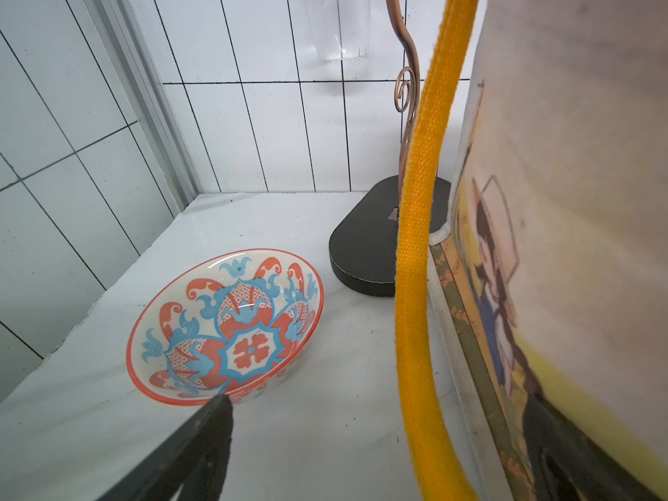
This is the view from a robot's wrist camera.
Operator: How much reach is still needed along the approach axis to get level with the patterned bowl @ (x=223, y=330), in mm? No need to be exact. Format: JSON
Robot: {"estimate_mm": 108}
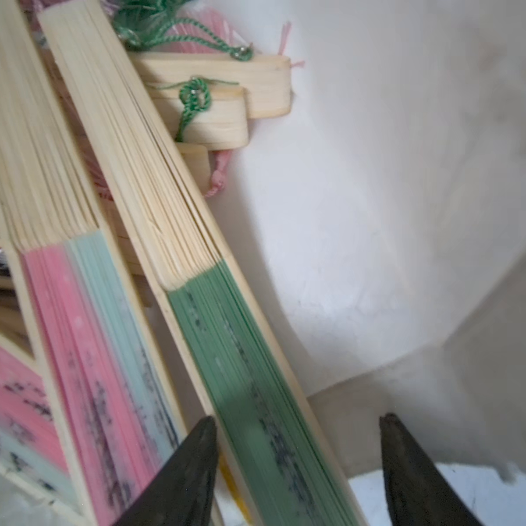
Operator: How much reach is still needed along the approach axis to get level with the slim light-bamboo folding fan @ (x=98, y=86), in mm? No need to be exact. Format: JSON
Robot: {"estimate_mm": 73}
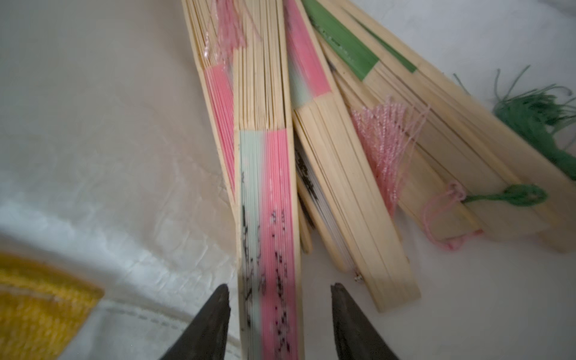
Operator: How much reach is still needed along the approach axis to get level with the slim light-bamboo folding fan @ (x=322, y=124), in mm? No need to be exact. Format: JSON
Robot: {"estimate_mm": 43}
